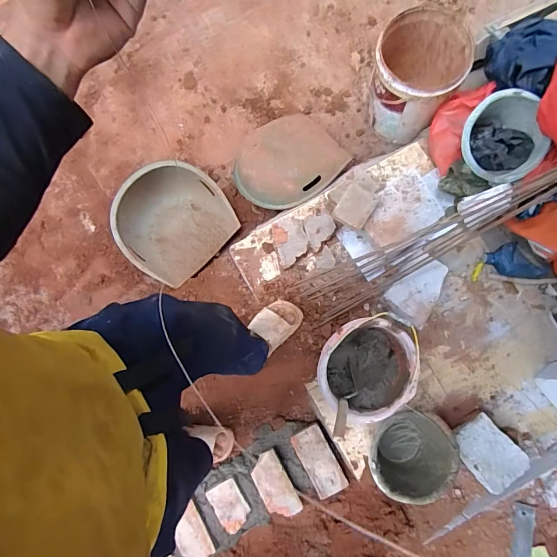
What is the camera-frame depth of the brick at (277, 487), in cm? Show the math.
Opposite edges: (259, 456), (292, 517)
Real size across the line of sight ≈ 23.1 cm
Apparent size = √((292 − 259)² + (517 − 456)²) = 69 px
Focal length ≈ 380 px
Distance = focal length × real size / apparent size = 380 × 23.1 / 69 = 127.2 cm
